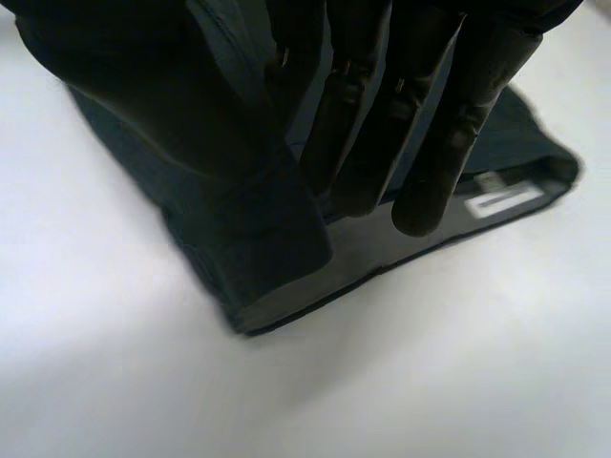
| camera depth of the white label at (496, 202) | 0.285 m. |
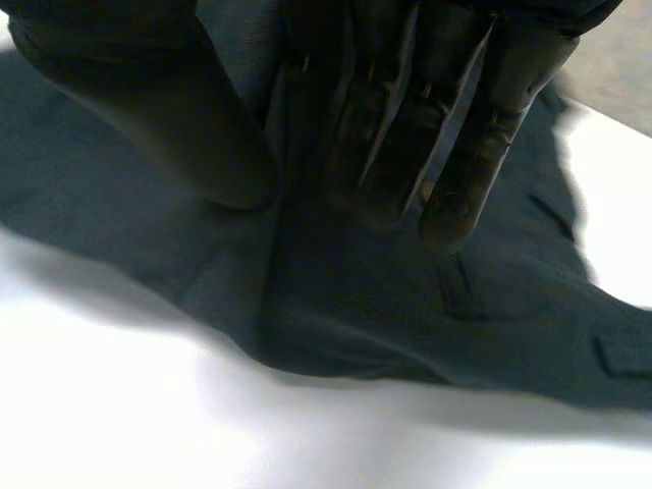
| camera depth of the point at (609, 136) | 0.556 m. |
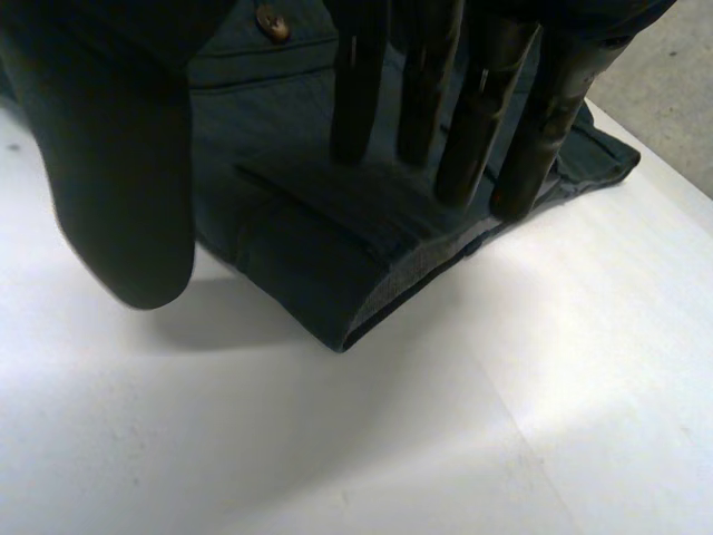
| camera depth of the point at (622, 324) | 0.207 m. |
